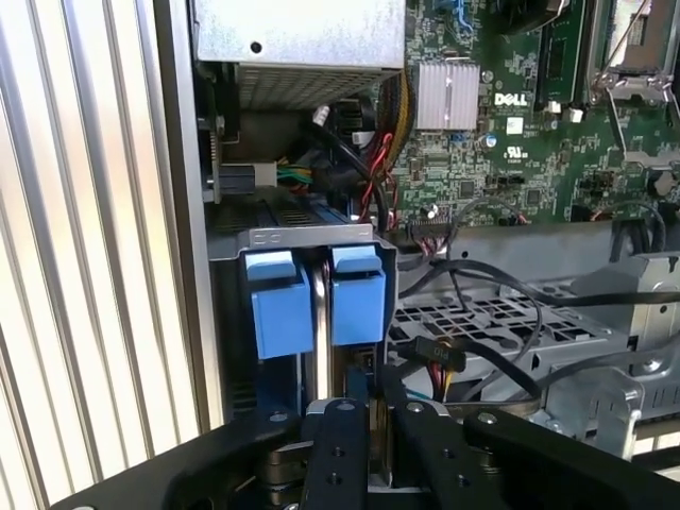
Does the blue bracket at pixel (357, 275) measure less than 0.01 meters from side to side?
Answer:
no
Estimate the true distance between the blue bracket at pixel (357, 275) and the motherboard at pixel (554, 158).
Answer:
Best guess: 24.2 centimeters.
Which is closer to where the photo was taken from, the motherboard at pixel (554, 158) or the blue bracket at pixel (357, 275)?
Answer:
The blue bracket, by the look of it.
